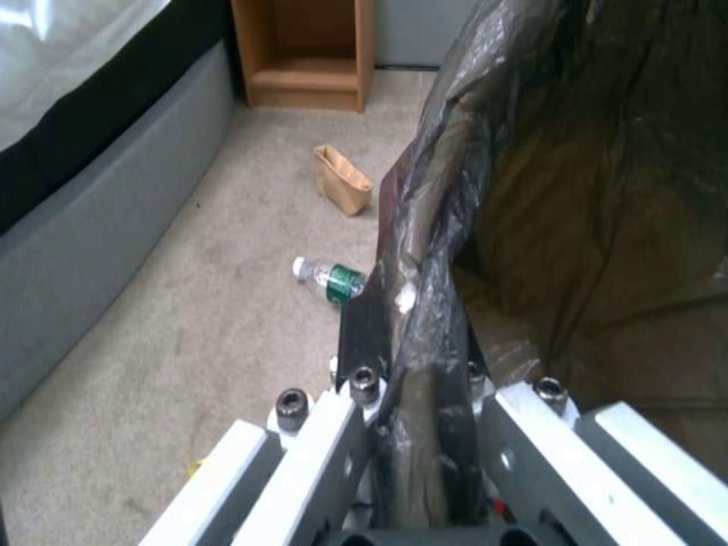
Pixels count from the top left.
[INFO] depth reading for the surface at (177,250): 821 millimeters
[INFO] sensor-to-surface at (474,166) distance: 123 millimeters
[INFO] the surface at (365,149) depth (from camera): 1049 millimeters
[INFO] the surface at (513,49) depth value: 121 millimeters
